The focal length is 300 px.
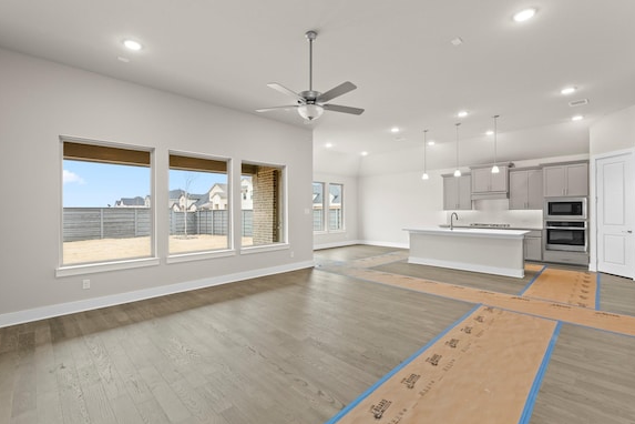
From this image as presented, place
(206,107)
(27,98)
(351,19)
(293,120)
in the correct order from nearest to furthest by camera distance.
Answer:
(351,19) → (27,98) → (206,107) → (293,120)

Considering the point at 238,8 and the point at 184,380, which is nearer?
the point at 184,380

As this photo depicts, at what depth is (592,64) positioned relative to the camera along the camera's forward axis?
13.4 ft

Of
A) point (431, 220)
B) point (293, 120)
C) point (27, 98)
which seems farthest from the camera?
point (431, 220)

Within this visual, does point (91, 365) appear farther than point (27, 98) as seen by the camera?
No

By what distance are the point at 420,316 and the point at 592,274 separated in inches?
196

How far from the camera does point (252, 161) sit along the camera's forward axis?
6.01 m

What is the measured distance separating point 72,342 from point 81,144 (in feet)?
8.89

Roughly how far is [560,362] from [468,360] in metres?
0.78

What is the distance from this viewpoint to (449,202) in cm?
938

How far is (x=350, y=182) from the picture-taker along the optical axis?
38.8 feet

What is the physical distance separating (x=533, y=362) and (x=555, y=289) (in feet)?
10.6

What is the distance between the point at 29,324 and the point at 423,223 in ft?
32.2

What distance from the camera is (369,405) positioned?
6.79ft

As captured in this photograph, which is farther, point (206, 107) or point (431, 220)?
point (431, 220)

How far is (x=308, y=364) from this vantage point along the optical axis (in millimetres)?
2618

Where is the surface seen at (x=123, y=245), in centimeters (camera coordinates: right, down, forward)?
(-299, 52, 453)

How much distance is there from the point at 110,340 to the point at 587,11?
19.2 ft

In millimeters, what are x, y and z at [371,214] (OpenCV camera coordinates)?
(2089, 103, 11627)

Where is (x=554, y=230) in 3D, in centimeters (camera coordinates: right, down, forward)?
(586, 45, 752)

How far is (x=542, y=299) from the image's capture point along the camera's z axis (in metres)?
4.54

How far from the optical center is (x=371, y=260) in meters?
7.99

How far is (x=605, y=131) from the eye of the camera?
635 centimetres
